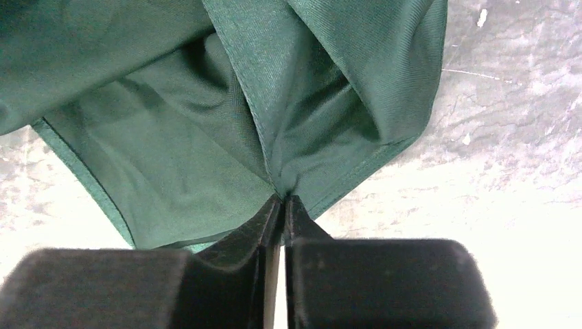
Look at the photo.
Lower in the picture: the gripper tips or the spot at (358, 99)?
The gripper tips.
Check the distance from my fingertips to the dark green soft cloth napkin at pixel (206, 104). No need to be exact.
About 6 cm.
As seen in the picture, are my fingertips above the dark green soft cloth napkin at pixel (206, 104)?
No.
